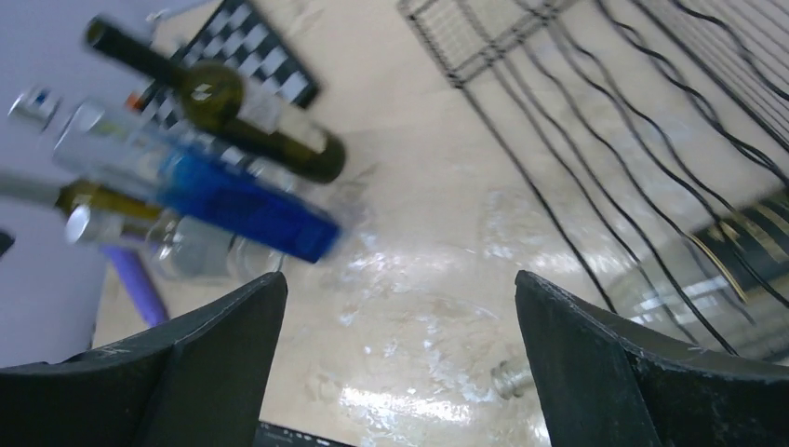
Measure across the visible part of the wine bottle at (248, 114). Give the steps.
Actual size ~ 28.9 cm
Endpoints: (86, 32), (343, 163)
Apparent size = sqrt((343 - 86)**2 + (163 - 32)**2) = 288 px
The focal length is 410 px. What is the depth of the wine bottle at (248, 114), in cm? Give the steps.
Distance = focal length * actual size / apparent size = 410 * 28.9 / 288 = 41.1 cm
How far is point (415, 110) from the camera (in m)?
0.506
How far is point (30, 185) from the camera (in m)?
0.412
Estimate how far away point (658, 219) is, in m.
0.366
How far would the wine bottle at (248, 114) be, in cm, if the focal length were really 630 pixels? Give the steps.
Distance = focal length * actual size / apparent size = 630 * 28.9 / 288 = 63.2 cm
